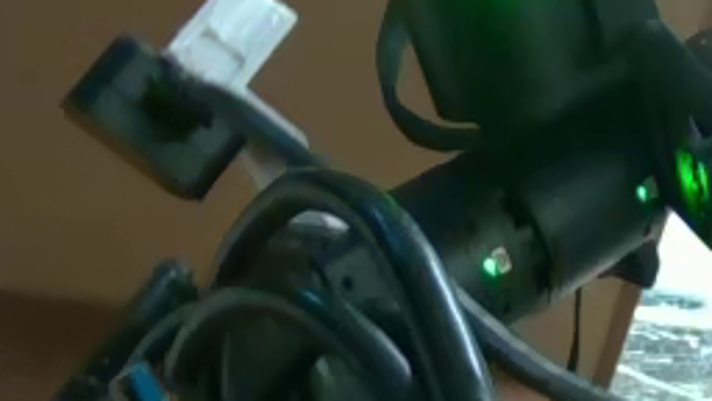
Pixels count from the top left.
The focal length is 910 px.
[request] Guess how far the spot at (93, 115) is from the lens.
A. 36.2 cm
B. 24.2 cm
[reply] B. 24.2 cm
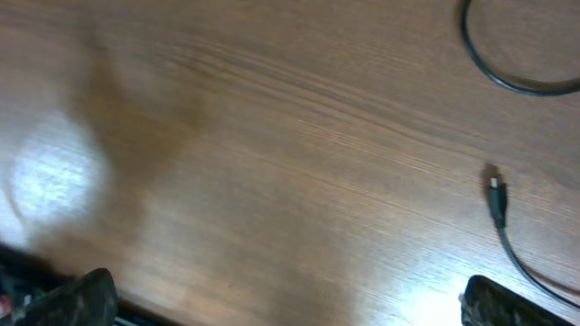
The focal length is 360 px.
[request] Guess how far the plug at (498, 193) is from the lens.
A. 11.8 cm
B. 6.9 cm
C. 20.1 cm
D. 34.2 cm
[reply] D. 34.2 cm
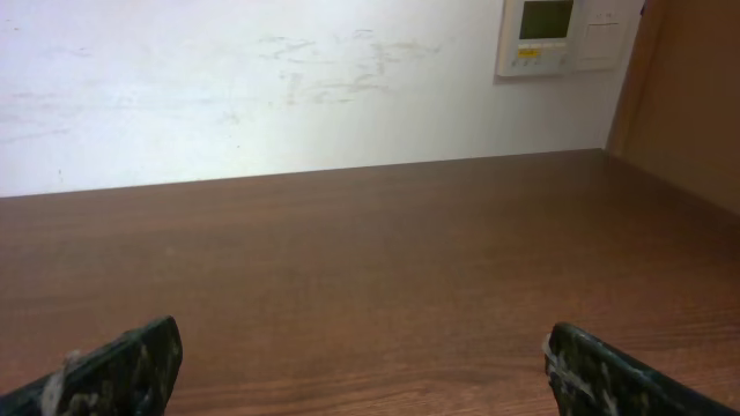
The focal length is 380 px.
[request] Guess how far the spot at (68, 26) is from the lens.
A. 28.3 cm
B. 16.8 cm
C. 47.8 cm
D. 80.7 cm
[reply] C. 47.8 cm
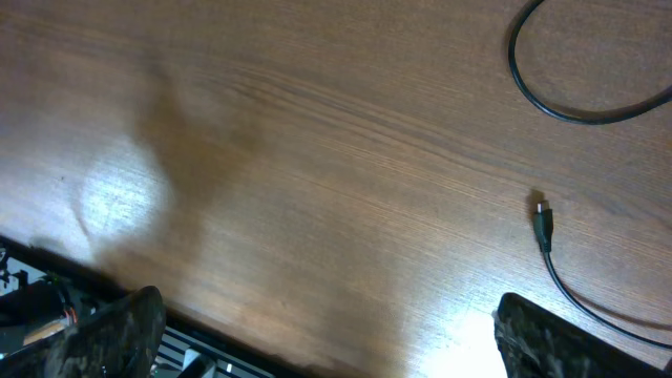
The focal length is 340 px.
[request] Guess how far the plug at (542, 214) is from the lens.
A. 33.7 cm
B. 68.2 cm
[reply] A. 33.7 cm
